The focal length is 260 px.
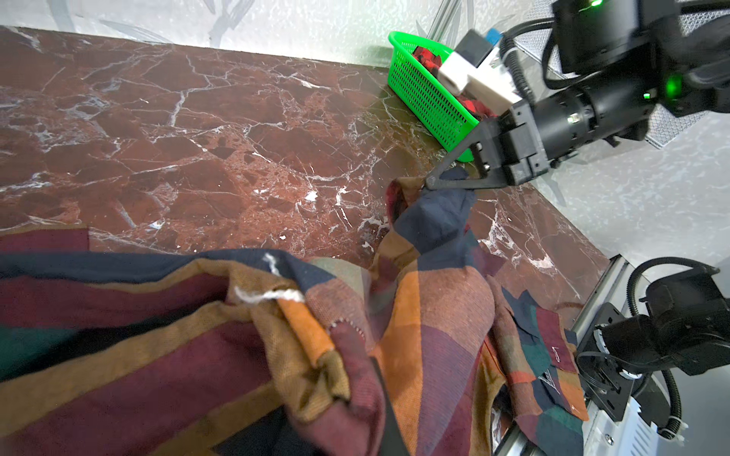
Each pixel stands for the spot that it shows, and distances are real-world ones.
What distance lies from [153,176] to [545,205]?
73.0cm

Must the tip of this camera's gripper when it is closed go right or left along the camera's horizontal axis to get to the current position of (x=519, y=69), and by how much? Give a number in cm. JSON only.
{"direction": "right", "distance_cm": 14.3}

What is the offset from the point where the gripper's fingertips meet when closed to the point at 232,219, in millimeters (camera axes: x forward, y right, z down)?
(202, -150, -59)

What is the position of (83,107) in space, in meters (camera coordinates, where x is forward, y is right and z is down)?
(0.310, -0.340, -0.136)

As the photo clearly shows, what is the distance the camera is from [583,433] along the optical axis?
29.3 centimetres

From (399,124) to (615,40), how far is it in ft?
1.297

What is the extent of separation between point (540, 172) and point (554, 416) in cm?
24.9

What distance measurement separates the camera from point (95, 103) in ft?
1.051

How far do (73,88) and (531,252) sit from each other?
71.8cm

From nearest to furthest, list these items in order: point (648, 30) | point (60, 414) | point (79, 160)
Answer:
point (60, 414)
point (648, 30)
point (79, 160)

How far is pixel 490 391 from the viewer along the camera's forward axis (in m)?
0.267

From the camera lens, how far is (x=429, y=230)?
0.243m

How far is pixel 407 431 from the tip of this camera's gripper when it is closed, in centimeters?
6.4

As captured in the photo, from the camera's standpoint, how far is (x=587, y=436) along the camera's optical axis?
0.962ft

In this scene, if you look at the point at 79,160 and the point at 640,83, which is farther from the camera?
the point at 79,160

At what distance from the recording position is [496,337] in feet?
0.997

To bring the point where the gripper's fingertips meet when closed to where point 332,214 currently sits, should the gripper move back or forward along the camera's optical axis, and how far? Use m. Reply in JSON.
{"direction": "forward", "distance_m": 0.259}

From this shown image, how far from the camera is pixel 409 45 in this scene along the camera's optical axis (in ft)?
2.169

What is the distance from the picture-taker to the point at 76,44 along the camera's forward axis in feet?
1.202

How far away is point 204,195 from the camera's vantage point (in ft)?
0.984

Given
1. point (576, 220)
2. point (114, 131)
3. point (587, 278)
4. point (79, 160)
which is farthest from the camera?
point (576, 220)

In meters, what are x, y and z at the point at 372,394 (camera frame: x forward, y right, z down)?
(0.074, 0.003, 0.045)

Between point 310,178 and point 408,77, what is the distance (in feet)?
1.236

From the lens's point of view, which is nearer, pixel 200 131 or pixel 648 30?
pixel 648 30

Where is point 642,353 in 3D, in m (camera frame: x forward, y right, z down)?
(0.329, 0.359, 0.152)

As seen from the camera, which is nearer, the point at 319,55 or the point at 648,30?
the point at 648,30

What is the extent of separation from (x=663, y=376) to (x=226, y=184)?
68.2cm
